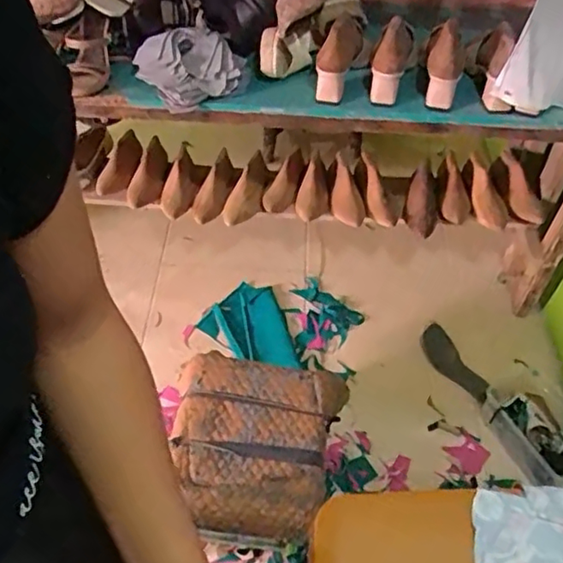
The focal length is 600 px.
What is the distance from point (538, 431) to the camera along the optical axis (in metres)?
1.34

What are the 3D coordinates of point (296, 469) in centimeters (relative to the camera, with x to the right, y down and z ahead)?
(2.5, 32.0, 102.0)

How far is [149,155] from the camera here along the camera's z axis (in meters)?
1.54

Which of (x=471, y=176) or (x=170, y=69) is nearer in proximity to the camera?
(x=170, y=69)

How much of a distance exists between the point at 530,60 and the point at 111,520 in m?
1.04

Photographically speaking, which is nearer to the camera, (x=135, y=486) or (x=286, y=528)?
(x=135, y=486)

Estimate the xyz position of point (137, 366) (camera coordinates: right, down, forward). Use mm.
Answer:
(-100, 59, 415)

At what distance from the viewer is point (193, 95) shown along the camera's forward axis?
1104 mm

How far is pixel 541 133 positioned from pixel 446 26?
0.868 ft

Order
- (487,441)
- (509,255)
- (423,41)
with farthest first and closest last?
(509,255) > (487,441) > (423,41)

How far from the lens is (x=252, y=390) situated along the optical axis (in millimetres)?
1116

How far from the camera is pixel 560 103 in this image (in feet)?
3.62

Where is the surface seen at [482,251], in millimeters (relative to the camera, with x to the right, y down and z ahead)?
(583, -85, 1734)

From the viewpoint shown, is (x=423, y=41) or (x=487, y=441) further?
(x=487, y=441)

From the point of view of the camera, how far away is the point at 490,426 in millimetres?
1339

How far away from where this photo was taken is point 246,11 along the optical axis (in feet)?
3.71

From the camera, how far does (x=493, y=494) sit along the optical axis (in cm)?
53.8

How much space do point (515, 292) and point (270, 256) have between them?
2.277 feet

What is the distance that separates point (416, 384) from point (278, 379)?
1.513ft

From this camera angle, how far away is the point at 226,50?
3.675 feet

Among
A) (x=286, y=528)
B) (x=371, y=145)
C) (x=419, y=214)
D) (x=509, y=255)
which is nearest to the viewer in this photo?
(x=286, y=528)

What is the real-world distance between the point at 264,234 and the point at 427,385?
68.3 cm

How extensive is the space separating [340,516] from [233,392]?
596 millimetres
